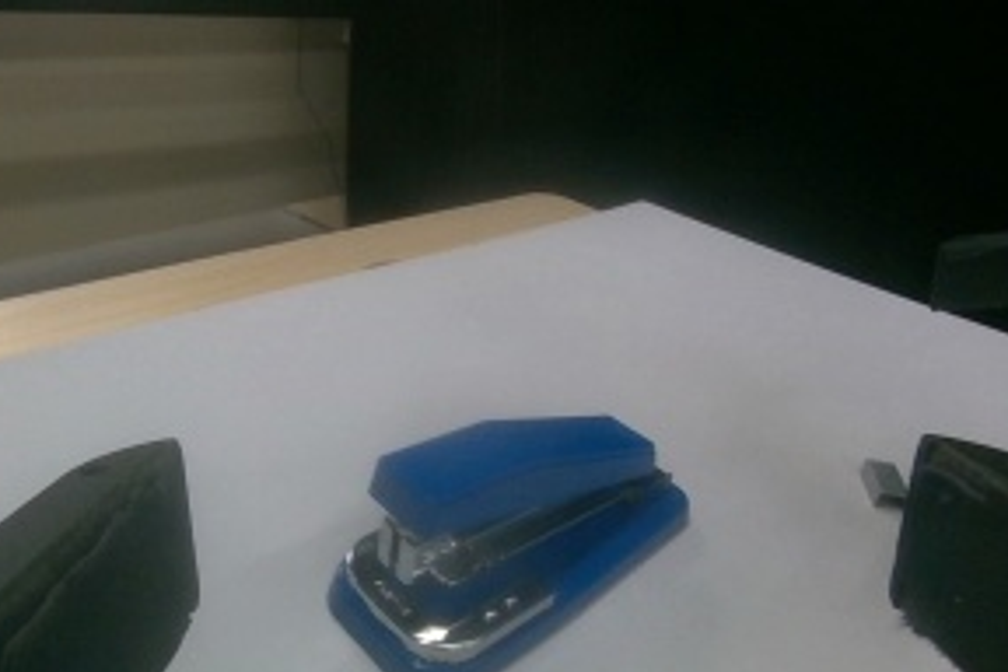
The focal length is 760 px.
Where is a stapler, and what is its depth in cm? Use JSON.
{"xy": [530, 502], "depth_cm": 22.3}
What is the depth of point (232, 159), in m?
1.582
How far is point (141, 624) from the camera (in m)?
0.076
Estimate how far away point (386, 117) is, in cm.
145.1
